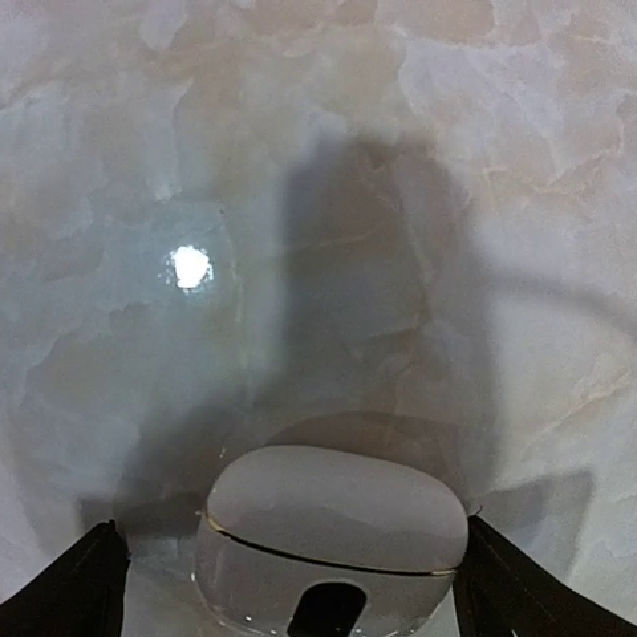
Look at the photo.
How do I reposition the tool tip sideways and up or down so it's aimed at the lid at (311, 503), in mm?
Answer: right 4 mm; up 27 mm
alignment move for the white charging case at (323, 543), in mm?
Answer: right 6 mm; up 22 mm
